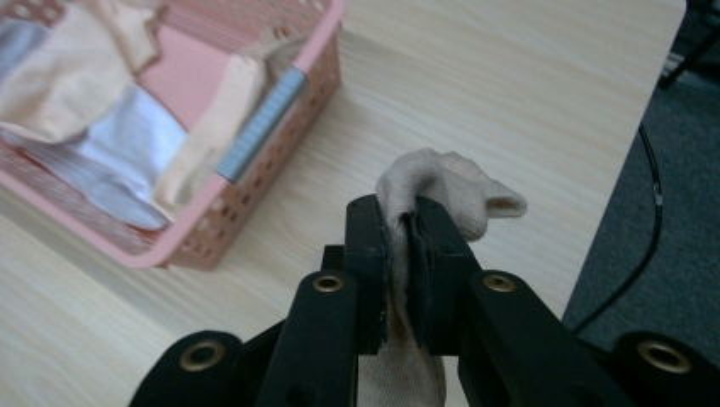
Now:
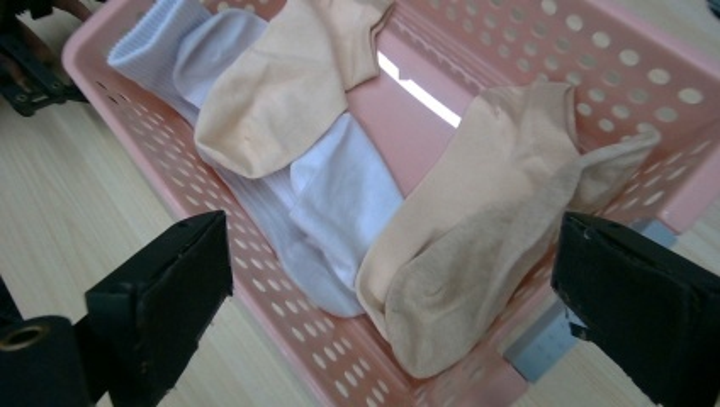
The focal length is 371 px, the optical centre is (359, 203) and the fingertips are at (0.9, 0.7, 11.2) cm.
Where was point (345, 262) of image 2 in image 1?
[140, 182]
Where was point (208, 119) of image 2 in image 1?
[4, 103]
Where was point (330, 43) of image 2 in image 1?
[112, 37]
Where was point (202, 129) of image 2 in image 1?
[2, 111]
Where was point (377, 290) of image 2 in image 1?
[171, 198]
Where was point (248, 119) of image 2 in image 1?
[48, 103]
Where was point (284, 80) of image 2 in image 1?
[75, 69]
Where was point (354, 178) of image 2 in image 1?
[144, 127]
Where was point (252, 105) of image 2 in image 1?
[49, 92]
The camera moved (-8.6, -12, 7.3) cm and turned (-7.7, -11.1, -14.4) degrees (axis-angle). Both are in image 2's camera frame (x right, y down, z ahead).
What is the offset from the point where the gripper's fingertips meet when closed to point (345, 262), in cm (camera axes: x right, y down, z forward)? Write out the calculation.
In image 1: (140, 182)
Lens distortion: small
With the camera's turn undone = (140, 182) rotated by (7.7, 11.1, 14.4) degrees = (240, 93)
Parallax in y = 93 - 262 = -169 px
Pixels from centre = 93 - 203 = -110 px
Depth = (focal length * move down - pixels from centre * move ahead) / parallax = (371 * (-12) - (-110) * 7.3) / (-169) = (-4452 - (-803)) / (-169) = -3649 / (-169) = 21.6 cm
Right of the camera = (x - centre x) * depth / focal length = (345 - 359) * 21.6 / 371 = -0.8 cm
Down from the camera = (y - centre y) * depth / focal length = (262 - 203) * 21.6 / 371 = 3.4 cm
From the fingertips = (right, down, depth) - fingertips = (-0.8, 3.4, 21.6) - (0.9, 0.7, 11.2) = (-1.7, 2.7, 10.4) cm
Between the fingers? no
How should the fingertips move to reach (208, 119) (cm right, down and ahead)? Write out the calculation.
In image 1: (4, 103)
Lens distortion: small
With the camera's turn undone = (4, 103) rotated by (7.7, 11.1, 14.4) degrees = (143, -5)
Parallax in y = -5 - 119 = -124 px
Pixels from centre = -5 - 203 = -208 px
Depth = (focal length * move down - pixels from centre * move ahead) / parallax = (371 * (-12) - (-208) * 7.3) / (-124) = (-4452 - (-1518.4)) / (-124) = -2933.6 / (-124) = 23.7 cm
Right of the camera = (x - centre x) * depth / focal length = (208 - 359) * 23.7 / 371 = -9.6 cm
Down from the camera = (y - centre y) * depth / focal length = (119 - 203) * 23.7 / 371 = -5.4 cm
From the fingertips = (right, down, depth) - fingertips = (-9.6, -5.4, 23.7) - (0.9, 0.7, 11.2) = (-10.5, -6.1, 12.5) cm
Between the fingers? no
